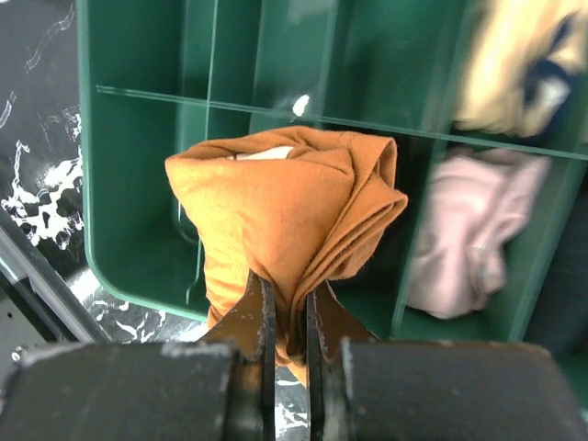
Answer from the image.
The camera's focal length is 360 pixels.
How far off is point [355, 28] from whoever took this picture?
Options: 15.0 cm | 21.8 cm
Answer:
21.8 cm
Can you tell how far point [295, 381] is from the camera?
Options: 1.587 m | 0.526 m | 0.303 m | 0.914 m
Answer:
0.303 m
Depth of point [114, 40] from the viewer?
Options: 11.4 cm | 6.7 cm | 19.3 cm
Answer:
19.3 cm
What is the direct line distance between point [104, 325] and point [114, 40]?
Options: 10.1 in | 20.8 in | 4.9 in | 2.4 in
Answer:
10.1 in
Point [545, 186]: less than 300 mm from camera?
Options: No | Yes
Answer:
Yes
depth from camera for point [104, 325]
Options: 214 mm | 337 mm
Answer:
337 mm
